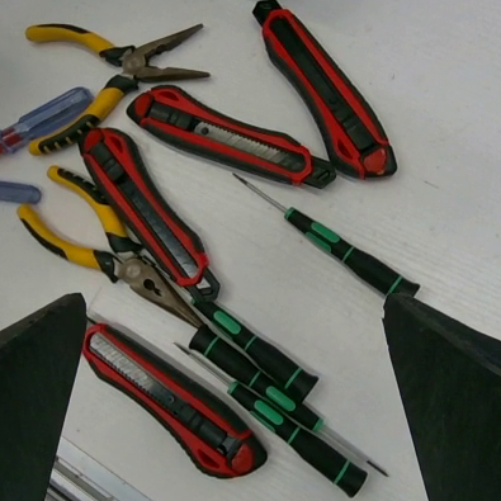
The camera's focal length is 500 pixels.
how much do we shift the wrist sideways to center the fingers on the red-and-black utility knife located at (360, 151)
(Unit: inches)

right by 3.3 in

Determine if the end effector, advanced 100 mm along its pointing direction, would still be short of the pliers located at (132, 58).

yes

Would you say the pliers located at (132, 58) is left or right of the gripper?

left

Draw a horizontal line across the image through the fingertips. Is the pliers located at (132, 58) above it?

yes

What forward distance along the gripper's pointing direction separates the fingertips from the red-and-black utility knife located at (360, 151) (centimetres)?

17.1 cm

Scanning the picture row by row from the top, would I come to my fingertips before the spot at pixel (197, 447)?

yes

